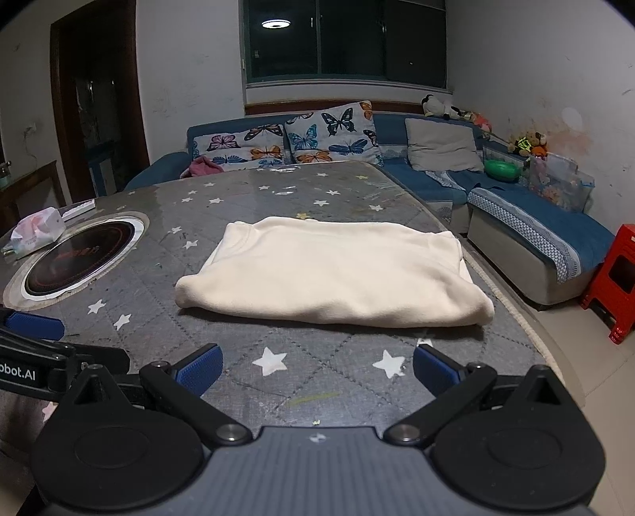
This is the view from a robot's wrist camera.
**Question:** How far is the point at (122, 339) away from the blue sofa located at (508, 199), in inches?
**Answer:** 67.8 inches

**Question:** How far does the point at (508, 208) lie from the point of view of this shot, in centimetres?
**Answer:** 125.0 centimetres

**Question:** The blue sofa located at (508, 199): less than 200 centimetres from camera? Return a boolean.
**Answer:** True

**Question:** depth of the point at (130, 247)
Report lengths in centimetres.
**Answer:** 37.4 centimetres

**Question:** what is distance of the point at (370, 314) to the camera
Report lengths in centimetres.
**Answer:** 22.3 centimetres

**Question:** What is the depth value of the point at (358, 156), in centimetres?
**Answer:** 182.3 centimetres

